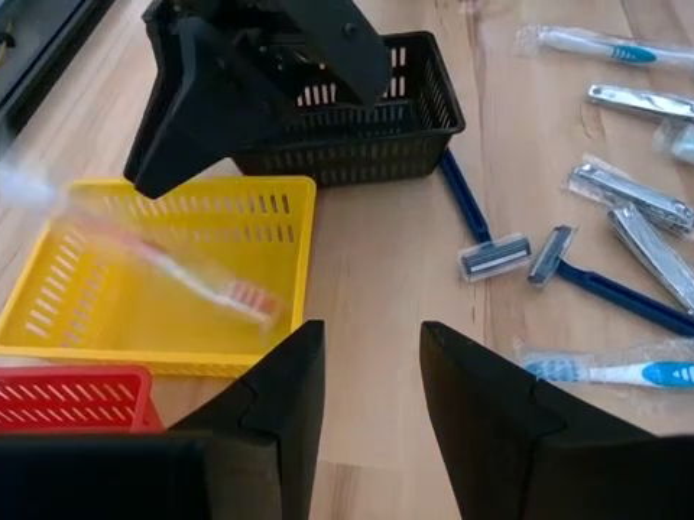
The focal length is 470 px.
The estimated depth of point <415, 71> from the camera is 36.7 cm.
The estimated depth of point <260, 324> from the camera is 27.3 cm.
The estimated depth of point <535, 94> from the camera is 38.7 cm.
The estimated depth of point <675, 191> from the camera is 32.5 cm.
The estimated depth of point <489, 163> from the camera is 34.6 cm.
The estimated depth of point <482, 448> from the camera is 7.3 cm.
